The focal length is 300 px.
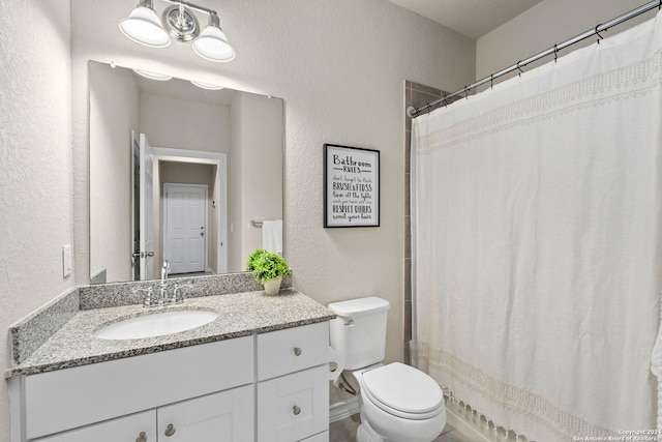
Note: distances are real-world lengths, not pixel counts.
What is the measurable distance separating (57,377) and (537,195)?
1.88 meters

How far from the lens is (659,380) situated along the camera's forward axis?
95 centimetres

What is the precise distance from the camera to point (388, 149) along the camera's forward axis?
2041mm

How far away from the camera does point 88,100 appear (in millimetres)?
1290

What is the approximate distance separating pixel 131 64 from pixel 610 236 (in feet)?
6.95

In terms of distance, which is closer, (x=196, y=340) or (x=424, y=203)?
(x=196, y=340)

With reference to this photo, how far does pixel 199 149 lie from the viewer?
1516mm

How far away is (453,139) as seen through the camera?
1786 millimetres

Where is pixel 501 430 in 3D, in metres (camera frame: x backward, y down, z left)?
(-1.58, 1.10, -0.90)

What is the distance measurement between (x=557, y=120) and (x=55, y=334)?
211cm

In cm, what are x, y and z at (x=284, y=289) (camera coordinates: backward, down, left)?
(-166, 38, 26)

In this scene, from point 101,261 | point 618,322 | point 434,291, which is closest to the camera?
point 618,322

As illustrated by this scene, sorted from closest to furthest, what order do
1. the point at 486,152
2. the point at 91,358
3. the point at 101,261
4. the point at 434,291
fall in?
the point at 91,358
the point at 101,261
the point at 486,152
the point at 434,291

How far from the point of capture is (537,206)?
137cm

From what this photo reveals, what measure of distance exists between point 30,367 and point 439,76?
2625 mm

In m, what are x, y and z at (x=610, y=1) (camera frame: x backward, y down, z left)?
(-1.63, -1.19, -1.52)

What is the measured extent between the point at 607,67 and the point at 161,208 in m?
1.99

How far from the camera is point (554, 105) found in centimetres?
130

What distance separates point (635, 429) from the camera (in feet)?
3.46

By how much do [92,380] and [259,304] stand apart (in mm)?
630

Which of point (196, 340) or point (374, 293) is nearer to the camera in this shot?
point (196, 340)

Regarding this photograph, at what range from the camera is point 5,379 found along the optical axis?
80cm

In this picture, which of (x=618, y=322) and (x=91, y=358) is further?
(x=618, y=322)
